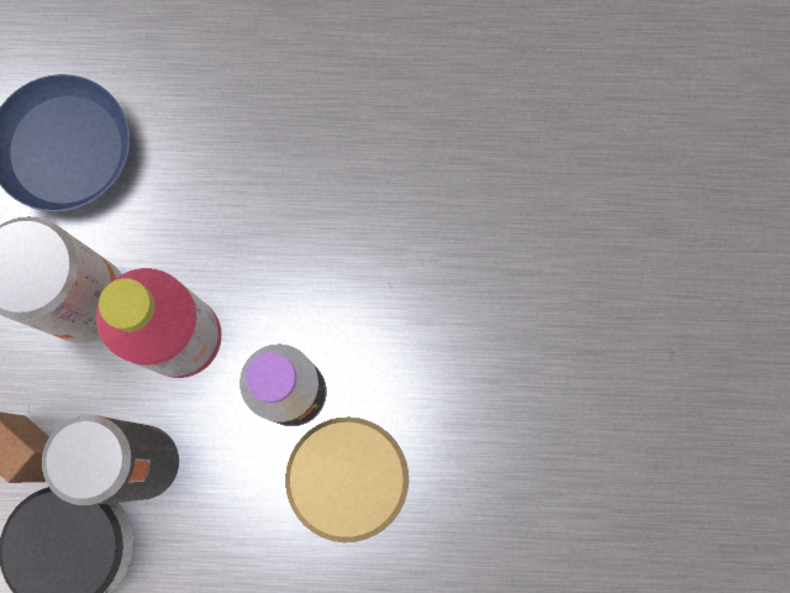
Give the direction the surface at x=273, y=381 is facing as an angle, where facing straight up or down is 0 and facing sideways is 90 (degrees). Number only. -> 0
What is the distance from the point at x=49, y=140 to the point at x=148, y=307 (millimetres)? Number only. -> 241
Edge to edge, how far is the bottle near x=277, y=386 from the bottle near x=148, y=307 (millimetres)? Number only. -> 37
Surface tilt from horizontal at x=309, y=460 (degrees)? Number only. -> 0
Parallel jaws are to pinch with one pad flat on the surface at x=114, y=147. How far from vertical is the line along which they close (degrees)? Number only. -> 2
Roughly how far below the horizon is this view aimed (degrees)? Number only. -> 80
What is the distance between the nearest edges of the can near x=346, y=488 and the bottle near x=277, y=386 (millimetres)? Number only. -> 7
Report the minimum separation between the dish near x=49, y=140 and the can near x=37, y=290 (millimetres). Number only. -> 31
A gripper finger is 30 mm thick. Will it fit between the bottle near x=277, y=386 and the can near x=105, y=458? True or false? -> true
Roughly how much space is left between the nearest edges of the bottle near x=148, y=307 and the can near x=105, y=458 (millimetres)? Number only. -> 37
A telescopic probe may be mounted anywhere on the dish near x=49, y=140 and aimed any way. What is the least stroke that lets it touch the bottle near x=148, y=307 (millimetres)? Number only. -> 87
